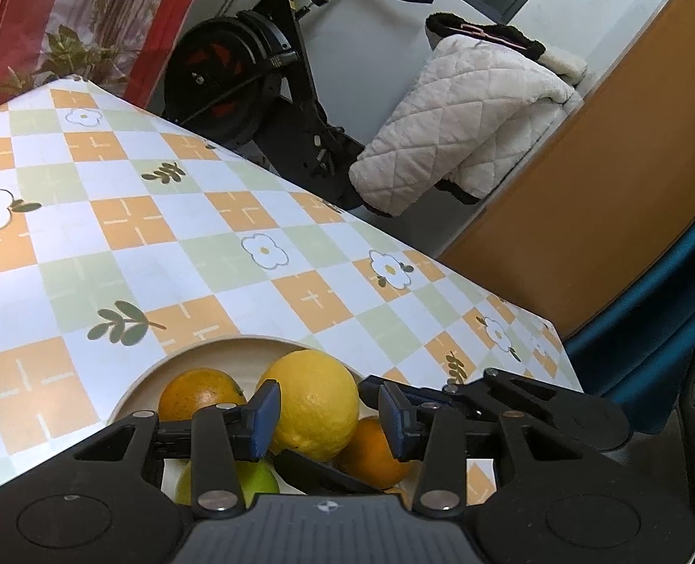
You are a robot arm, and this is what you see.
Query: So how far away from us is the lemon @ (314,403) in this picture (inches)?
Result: 6.4 inches.
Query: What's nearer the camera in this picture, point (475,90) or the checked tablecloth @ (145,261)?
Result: The checked tablecloth @ (145,261).
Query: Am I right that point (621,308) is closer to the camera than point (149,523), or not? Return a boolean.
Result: False
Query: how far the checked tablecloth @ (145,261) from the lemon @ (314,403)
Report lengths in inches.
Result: 6.3 inches.
